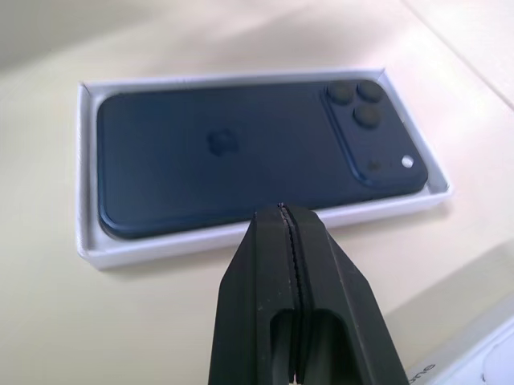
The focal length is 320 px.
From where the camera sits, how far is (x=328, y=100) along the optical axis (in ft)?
0.58

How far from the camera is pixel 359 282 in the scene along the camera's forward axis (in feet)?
0.22

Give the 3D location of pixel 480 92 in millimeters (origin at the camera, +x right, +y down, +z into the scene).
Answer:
(166, -73, 229)

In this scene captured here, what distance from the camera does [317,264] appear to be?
0.213ft

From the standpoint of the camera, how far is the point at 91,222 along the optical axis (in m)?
0.13

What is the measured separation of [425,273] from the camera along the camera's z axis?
6.15 inches

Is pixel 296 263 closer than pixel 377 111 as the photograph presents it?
Yes

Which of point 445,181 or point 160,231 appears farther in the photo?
point 445,181

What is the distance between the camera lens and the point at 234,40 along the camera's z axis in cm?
21.1

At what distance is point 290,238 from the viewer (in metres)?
0.07

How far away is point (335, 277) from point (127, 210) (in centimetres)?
9.2

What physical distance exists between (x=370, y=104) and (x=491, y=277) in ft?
0.36

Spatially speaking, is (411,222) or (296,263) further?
(411,222)

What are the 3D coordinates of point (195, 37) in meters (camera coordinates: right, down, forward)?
(-0.038, -0.102, 0.208)

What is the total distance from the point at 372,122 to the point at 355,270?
0.403ft

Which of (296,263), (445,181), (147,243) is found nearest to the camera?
(296,263)

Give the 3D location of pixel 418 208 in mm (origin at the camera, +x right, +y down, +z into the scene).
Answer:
(88, 8, 168)

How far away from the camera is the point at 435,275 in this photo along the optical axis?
0.16 meters

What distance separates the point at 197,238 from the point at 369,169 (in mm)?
92

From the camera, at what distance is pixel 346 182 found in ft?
0.51

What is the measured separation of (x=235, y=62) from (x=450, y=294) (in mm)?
178

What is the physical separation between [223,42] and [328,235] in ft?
0.58

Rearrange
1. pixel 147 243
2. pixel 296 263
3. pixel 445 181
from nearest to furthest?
pixel 296 263 → pixel 147 243 → pixel 445 181
